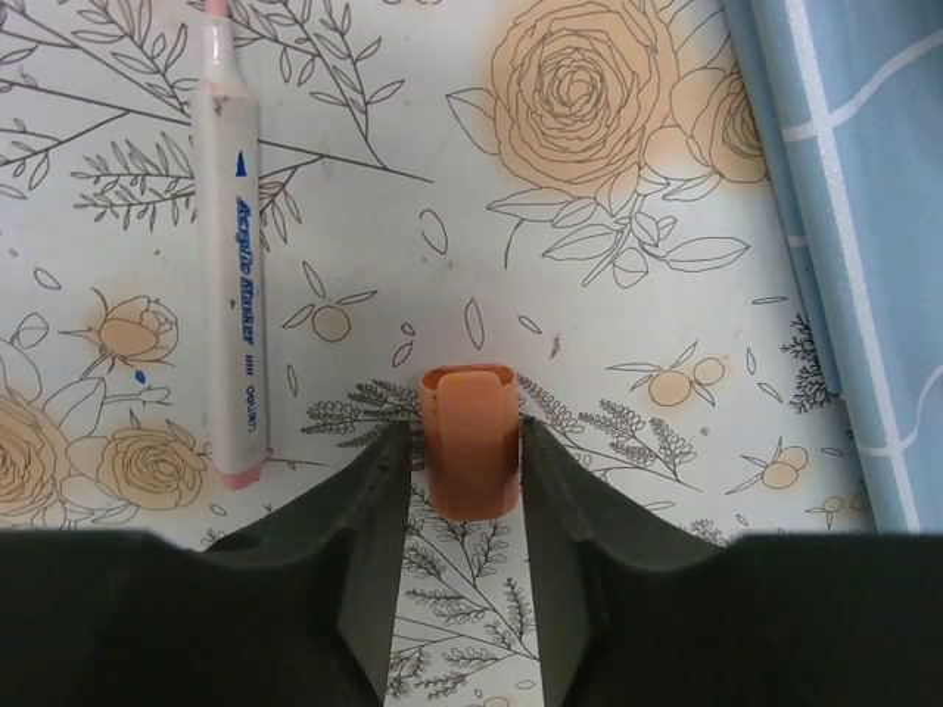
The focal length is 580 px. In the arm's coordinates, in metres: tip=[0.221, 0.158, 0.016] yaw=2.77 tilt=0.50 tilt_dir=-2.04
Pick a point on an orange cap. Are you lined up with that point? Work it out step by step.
Orange cap: pixel (469, 401)
Going straight down, the gripper lands at: (466, 434)
Offset right in the picture ≈ 0.001 m
Offset up in the picture ≈ 0.014 m
Picture right, in the arm's axes = (cos(yaw), sin(yaw)) = (cos(2.77), sin(2.77)) = (-0.932, 0.363)
Picture up, in the arm's axes = (-sin(yaw), cos(yaw)) = (-0.363, -0.932)
Move = offset right · picture right + offset up · picture up = 0.001 · (-0.932, 0.363) + 0.014 · (-0.363, -0.932) = (-0.006, -0.013) m
Goal = tip + move = (0.221, 0.158) + (-0.006, -0.013) = (0.215, 0.145) m
Length of the move = √((-0.006)² + (-0.013)²) = 0.014 m
Lined up (within 0.02 m)? 0.014 < 0.02, so yes
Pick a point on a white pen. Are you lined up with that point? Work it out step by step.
White pen: pixel (224, 102)
Going straight down, the gripper lands at: (466, 434)
Offset right in the picture ≈ -0.047 m
Offset up in the picture ≈ 0.078 m
Picture right, in the arm's axes = (cos(yaw), sin(yaw)) = (cos(2.77), sin(2.77)) = (-0.932, 0.363)
Picture up, in the arm's axes = (-sin(yaw), cos(yaw)) = (-0.363, -0.932)
Move = offset right · picture right + offset up · picture up = -0.047 · (-0.932, 0.363) + 0.078 · (-0.363, -0.932) = (0.015, -0.090) m
Goal = tip + move = (0.221, 0.158) + (0.015, -0.090) = (0.236, 0.068) m
Length of the move = √(0.015² + (-0.090)²) = 0.091 m
Lined up (within 0.02 m)? 0.091 ≥ 0.02, so no
